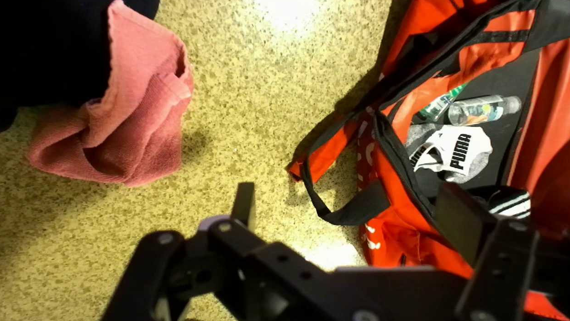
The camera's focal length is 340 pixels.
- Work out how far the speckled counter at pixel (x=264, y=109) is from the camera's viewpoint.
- The speckled counter at pixel (x=264, y=109) sits about 411 millimetres away.
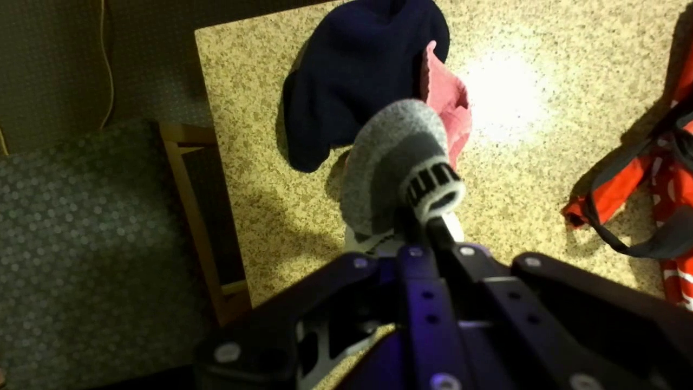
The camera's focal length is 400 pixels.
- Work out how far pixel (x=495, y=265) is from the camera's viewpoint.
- Pixel (x=495, y=265) sits about 121 millimetres away.
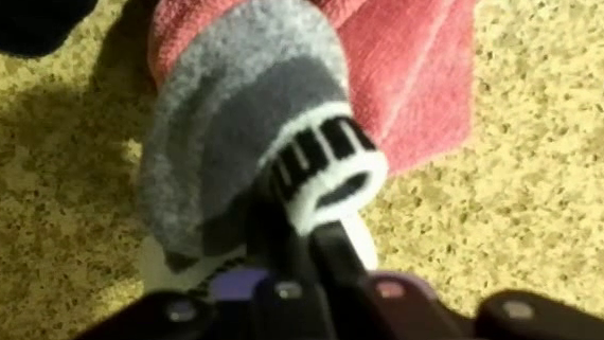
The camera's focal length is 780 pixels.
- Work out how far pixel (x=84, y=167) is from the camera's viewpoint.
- Pixel (x=84, y=167) sits about 319 millimetres away.
